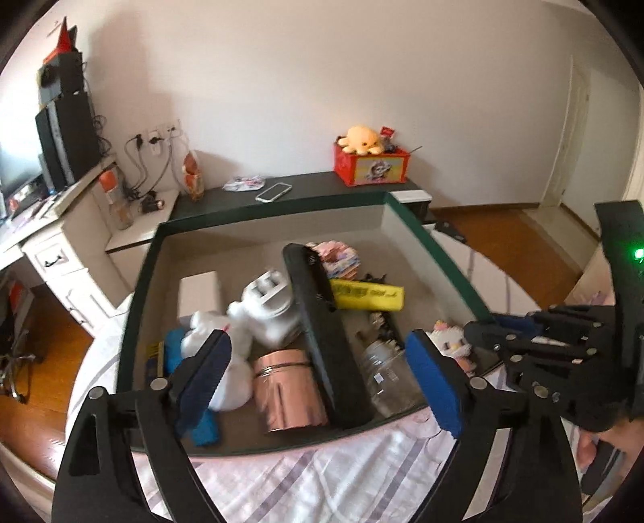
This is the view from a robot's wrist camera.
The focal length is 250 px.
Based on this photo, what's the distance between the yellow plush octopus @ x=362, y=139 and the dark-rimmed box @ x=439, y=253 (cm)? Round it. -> 93
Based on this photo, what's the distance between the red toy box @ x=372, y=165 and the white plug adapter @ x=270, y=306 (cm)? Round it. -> 104
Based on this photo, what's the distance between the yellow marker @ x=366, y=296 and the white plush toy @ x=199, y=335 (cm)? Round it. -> 14
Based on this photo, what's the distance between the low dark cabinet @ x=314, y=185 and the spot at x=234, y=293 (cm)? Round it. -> 95
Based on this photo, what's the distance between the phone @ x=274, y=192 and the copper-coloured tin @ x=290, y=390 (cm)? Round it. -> 100
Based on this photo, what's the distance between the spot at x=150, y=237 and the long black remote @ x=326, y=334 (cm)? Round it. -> 89
